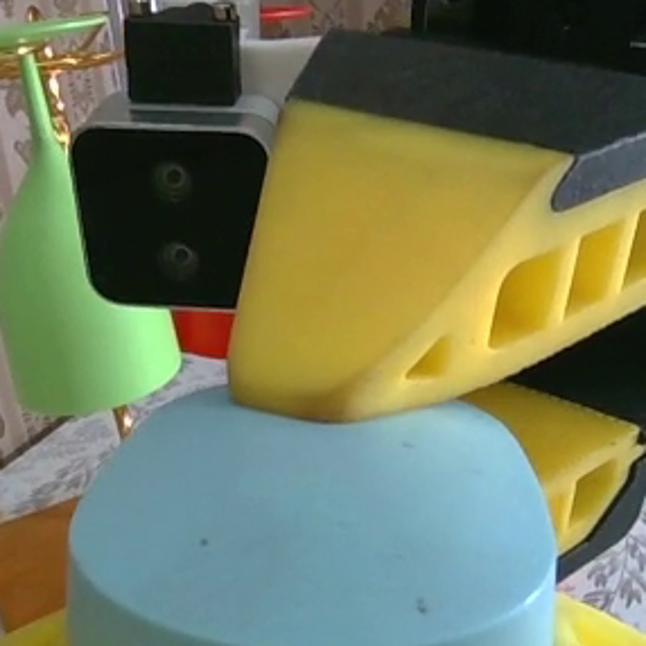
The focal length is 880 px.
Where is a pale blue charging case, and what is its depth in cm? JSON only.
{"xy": [310, 606], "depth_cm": 6.0}
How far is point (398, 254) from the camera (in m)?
0.09
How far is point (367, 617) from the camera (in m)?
0.06
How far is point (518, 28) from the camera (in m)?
0.14
